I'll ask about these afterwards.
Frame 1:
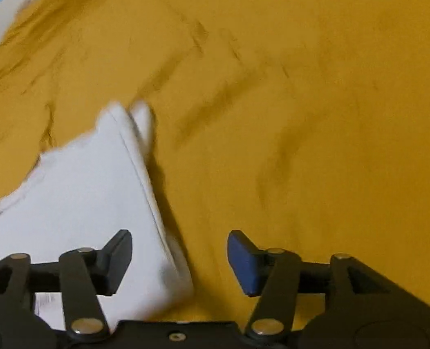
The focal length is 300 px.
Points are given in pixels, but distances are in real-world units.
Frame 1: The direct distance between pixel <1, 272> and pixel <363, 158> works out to 0.198 meters.
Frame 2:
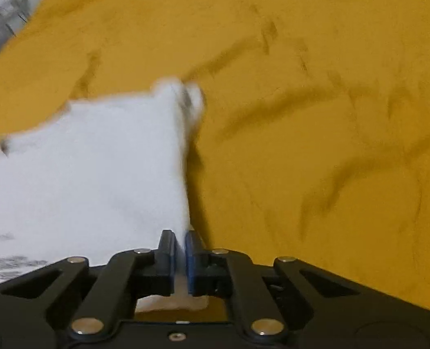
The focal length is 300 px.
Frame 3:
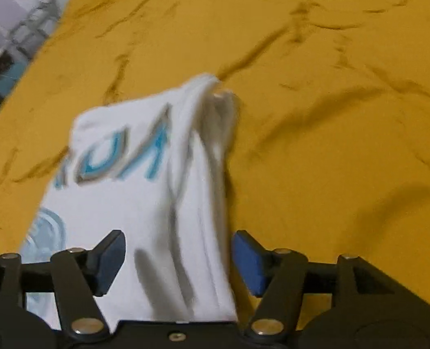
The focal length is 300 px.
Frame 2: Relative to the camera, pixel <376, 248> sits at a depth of 0.151 meters.
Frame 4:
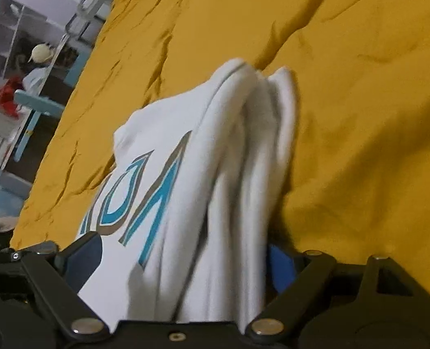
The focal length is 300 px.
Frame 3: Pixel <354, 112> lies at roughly 0.209 meters from the camera.
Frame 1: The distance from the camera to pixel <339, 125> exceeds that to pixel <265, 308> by 0.139 meters.
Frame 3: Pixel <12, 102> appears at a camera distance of 0.904 meters.
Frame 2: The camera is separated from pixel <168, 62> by 0.416 meters.
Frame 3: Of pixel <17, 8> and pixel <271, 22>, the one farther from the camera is pixel <17, 8>.
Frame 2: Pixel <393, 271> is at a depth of 0.139 meters.
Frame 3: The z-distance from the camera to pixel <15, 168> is 0.548 meters.
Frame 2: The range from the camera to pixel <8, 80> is 0.734 meters.
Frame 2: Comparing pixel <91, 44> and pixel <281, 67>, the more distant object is pixel <91, 44>.
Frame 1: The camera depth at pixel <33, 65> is 1.001 meters.
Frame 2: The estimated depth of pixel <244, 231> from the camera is 0.190 meters.
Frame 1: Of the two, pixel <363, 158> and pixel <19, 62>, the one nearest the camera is pixel <363, 158>.
